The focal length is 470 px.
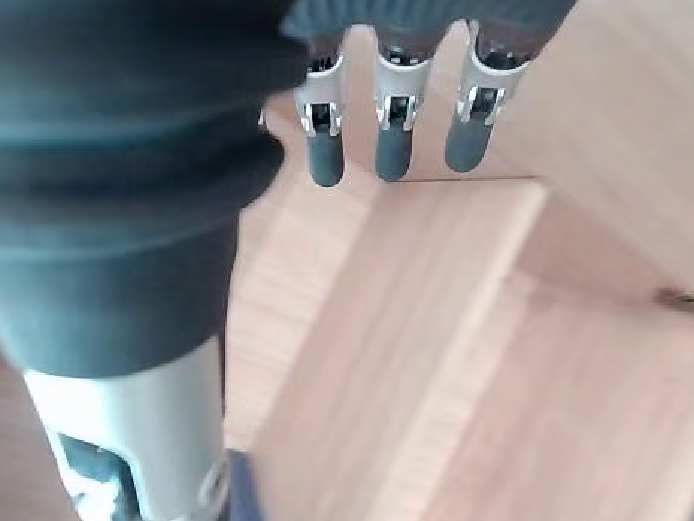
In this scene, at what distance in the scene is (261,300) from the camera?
499 millimetres

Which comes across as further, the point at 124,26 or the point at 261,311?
the point at 261,311

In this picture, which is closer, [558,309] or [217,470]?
[217,470]

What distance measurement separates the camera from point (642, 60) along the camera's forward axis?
22.9 centimetres

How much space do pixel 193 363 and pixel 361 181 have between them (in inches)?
18.66

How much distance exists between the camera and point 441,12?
82 mm

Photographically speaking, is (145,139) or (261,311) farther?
(261,311)

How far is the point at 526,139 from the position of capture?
317 mm

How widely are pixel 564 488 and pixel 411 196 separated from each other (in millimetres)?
364

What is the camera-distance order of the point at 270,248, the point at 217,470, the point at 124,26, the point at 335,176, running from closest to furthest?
the point at 124,26
the point at 217,470
the point at 335,176
the point at 270,248

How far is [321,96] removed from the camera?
16.1 centimetres

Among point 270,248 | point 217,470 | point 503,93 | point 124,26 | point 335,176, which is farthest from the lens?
point 270,248

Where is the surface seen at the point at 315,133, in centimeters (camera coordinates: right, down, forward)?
(-1.2, -4.8, 18.3)

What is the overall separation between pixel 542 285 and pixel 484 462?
0.239 meters

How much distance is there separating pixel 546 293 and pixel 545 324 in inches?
1.66

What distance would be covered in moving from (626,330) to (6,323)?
0.634 m

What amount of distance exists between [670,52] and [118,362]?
249 millimetres

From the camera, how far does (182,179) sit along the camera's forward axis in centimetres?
5.3

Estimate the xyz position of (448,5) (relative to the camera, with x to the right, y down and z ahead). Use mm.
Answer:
(16, -41, 82)

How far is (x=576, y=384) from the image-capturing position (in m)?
0.576

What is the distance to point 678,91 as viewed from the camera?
24.1cm

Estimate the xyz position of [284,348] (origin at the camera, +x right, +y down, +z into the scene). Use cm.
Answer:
(-7.0, 9.8, 51.4)

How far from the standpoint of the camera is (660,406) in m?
0.525
